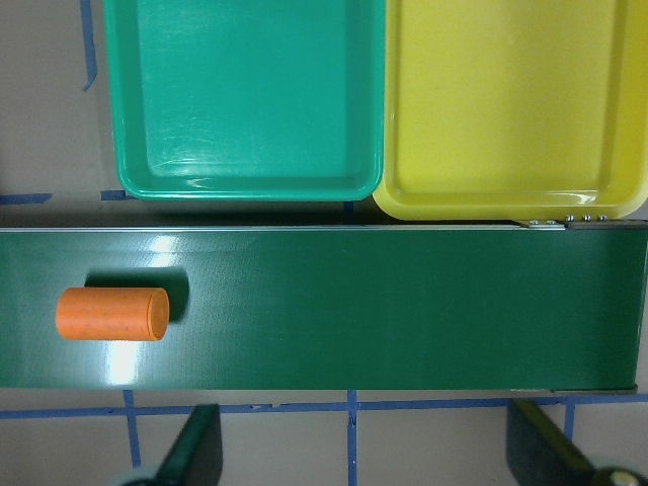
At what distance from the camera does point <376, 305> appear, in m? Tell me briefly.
In camera coordinates, point <376, 305> has a depth of 0.42m.
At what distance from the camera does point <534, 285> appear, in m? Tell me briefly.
In camera coordinates, point <534, 285> has a depth of 0.41m.
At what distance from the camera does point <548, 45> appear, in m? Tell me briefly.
In camera coordinates, point <548, 45> has a depth of 0.44m.
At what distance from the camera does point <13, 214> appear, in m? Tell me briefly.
In camera coordinates, point <13, 214> has a depth of 0.48m.
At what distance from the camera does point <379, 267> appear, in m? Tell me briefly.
In camera coordinates, point <379, 267> has a depth of 0.41m.
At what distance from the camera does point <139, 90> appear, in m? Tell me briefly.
In camera coordinates, point <139, 90> has a depth of 0.45m.
